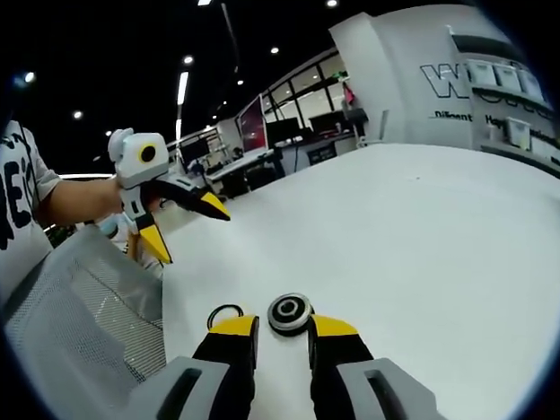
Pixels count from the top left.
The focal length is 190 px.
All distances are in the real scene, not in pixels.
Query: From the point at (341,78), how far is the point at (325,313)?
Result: 349.3 cm
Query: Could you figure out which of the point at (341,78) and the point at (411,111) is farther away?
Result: The point at (341,78)
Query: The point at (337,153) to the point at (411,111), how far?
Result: 105.0 cm
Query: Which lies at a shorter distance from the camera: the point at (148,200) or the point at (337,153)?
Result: The point at (148,200)
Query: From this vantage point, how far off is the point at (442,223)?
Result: 20.8 cm
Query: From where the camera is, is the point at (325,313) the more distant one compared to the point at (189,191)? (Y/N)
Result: N
